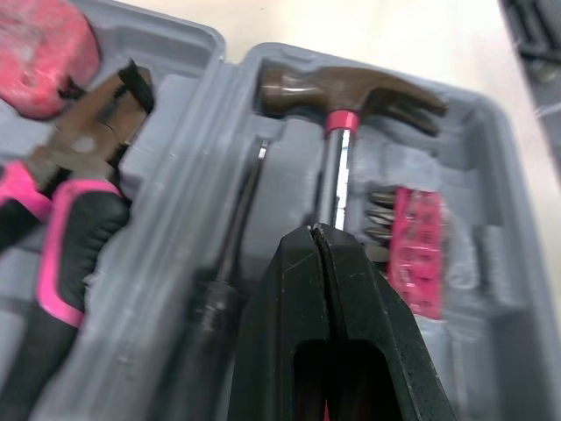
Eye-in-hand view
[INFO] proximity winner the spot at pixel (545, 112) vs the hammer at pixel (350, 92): hammer at pixel (350, 92)
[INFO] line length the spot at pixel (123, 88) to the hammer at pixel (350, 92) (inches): 3.5
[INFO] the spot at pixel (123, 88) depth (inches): 5.2
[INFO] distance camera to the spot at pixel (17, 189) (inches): 4.1
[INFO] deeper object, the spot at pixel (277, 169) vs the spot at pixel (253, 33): spot at pixel (253, 33)
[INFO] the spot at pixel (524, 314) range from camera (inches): 4.4
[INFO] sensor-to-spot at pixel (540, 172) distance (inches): 6.8
